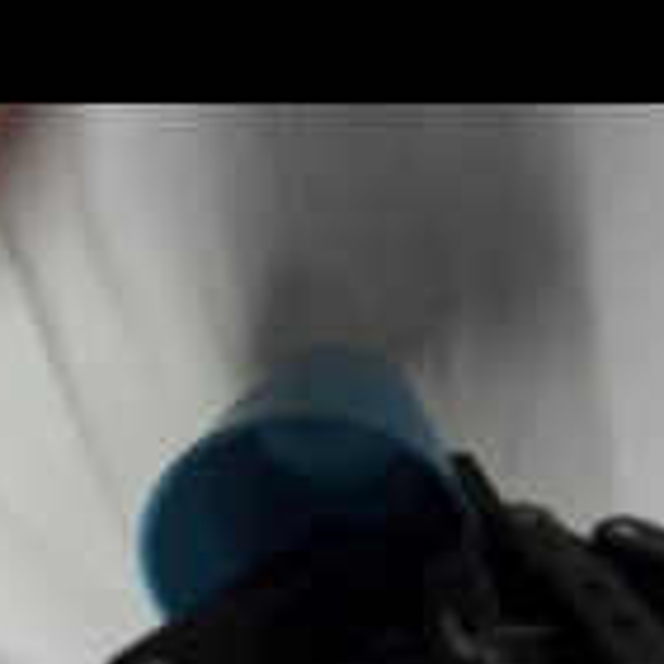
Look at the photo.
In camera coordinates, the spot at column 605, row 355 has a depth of 22.8cm.
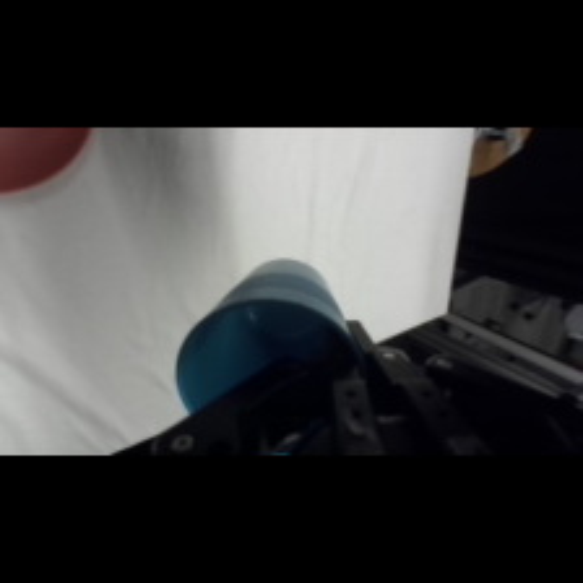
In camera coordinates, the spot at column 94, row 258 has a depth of 33.8cm.
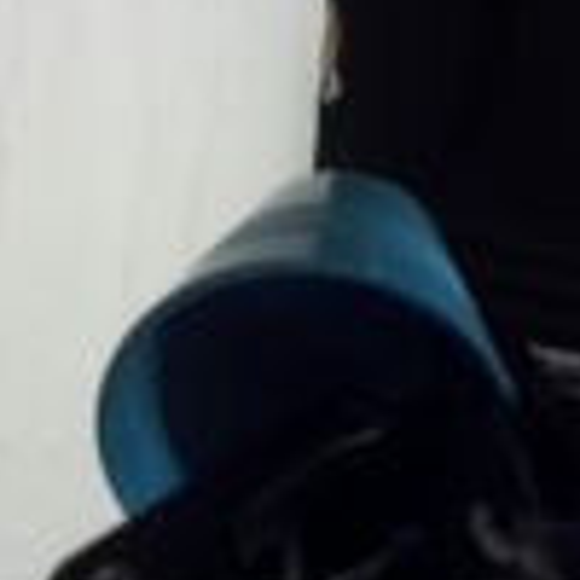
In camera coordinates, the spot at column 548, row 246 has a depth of 109.3cm.
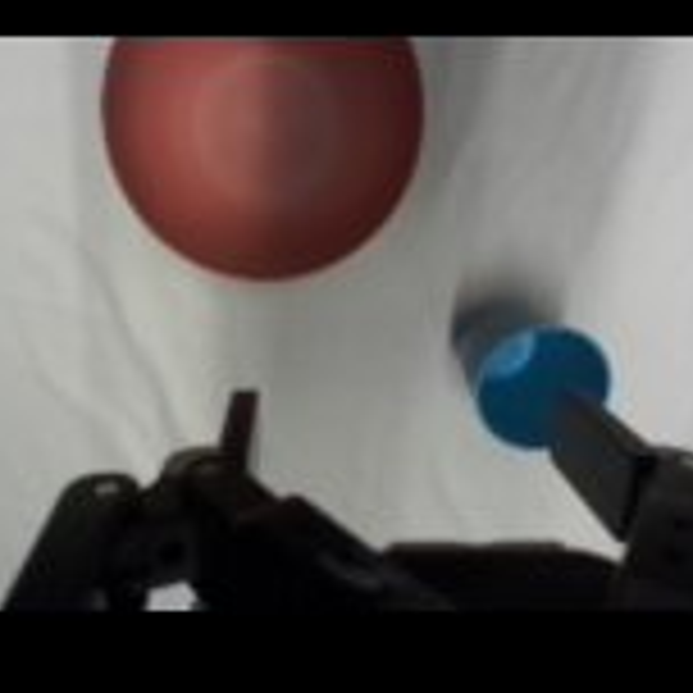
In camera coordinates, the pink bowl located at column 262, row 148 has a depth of 35.4cm.
